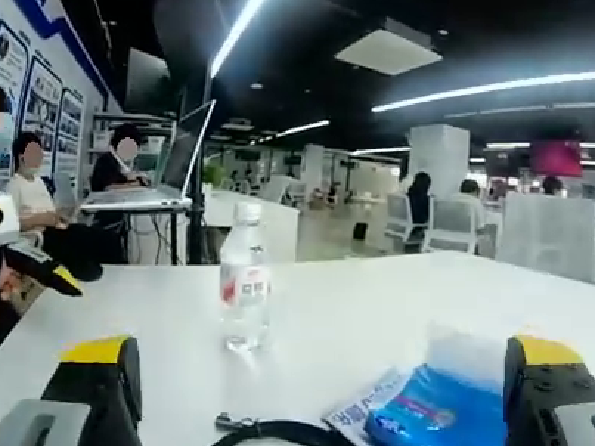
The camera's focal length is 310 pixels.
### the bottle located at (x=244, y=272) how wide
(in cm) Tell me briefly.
roughly 5.4 cm

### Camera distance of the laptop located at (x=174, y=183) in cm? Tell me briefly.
Approximately 74.5 cm.

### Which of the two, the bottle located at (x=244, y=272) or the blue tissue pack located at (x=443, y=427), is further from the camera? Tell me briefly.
The bottle sits farther back.

